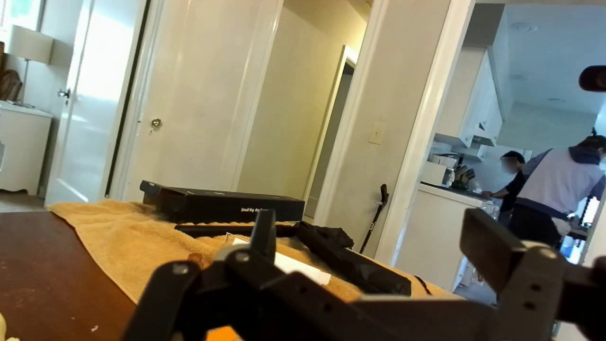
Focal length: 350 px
Give me the depth of the point at (33, 185). Answer: 2.80 metres
how far away is the point at (98, 42) from the point at (33, 185) Answer: 1.37 metres
How far off is the point at (256, 181) from the point at (360, 26)? Answer: 2.23 metres
Looking at this photo, is the point at (57, 165) or the point at (381, 183) farther from where the picture was taken? Answer: The point at (57, 165)
Estimate the camera's range to the point at (98, 42). Answer: 2.28 metres
I want to know how far the point at (381, 183) is from the point at (360, 196). Answer: 0.16 metres
Determine whether the point at (360, 26) is positioned farther from the camera than the point at (360, 196). Write 1 for yes and 0 for no. Answer: 1
what is distance of the point at (256, 181) to the camera Answer: 3.15 metres
